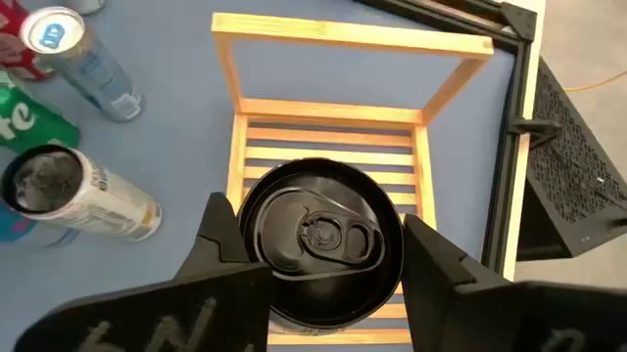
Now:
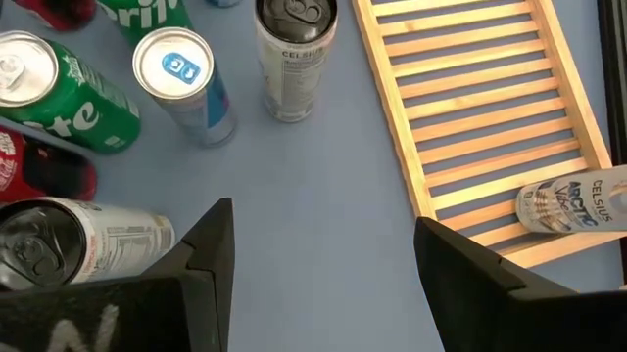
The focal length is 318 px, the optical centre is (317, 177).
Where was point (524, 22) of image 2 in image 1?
[405, 193]
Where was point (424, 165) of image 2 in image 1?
hidden
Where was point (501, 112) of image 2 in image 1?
hidden
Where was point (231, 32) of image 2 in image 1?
[113, 146]
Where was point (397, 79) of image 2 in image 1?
hidden
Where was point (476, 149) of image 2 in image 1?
hidden
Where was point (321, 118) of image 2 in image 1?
[160, 245]
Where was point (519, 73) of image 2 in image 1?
hidden
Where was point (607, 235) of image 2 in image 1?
out of view
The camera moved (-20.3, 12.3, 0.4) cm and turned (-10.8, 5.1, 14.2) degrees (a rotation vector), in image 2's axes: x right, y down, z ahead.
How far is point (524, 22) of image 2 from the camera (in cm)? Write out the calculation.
Match in image 1: (405, 193)
Lens distortion: small
Without the rotation = (405, 193) rotated by (10.8, -5.1, -14.2) degrees = (370, 115)
Disparity in x = 370 - 524 = -154 px
Pixels from centre = 370 - 317 = 53 px
Depth = (focal length · move right - pixels from centre · move ahead) / disparity = (318 · (-20.3) - 53 · 0.4) / (-154) = (-6455.4 - 21.2) / (-154) = -6476.6 / (-154) = 42.1 cm
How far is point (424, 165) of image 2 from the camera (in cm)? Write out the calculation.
Match in image 1: hidden, so can't triangulate
Depth by eye ≈ 36.3 cm
